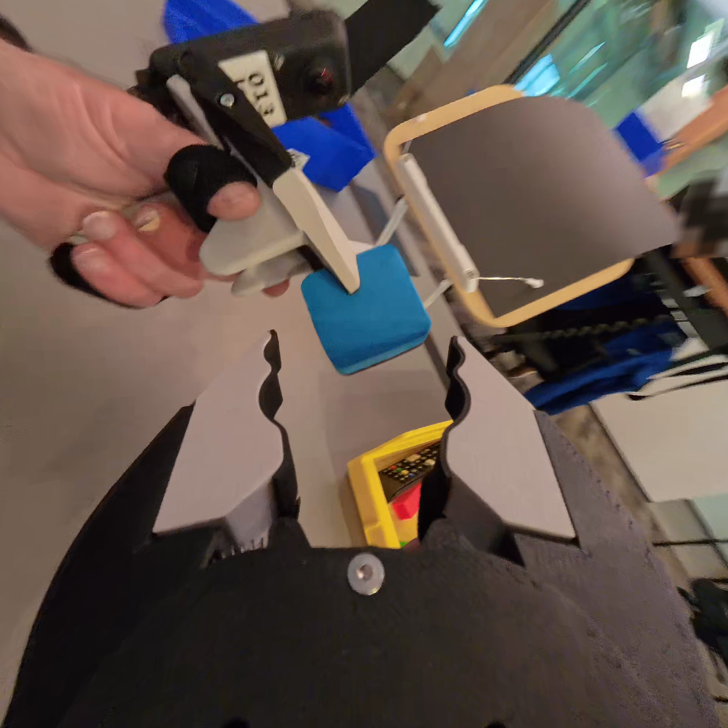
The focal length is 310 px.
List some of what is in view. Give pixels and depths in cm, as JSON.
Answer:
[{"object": "chair seat", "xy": [532, 204], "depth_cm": 41.7}, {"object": "yellow bin", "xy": [378, 492], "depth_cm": 29.8}]

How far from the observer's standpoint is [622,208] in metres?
0.429

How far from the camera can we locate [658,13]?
10.667 ft

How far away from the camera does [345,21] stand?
1.208m

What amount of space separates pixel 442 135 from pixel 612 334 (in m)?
1.732

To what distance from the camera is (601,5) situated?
3.384 metres

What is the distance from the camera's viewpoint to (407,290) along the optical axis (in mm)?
141

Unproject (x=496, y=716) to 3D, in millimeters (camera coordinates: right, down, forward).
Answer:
(16, 43, 37)

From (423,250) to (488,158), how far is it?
8.001 ft

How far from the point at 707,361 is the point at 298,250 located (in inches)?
94.69

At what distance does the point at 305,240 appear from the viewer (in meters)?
0.137

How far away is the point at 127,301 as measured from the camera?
0.538 ft

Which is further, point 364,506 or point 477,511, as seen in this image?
point 364,506

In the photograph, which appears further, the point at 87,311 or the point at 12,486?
the point at 87,311

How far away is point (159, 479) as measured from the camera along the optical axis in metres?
0.068

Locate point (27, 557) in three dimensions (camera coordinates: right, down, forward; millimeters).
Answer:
(-197, 114, 179)

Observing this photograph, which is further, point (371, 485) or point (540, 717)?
point (371, 485)

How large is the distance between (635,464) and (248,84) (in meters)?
5.080
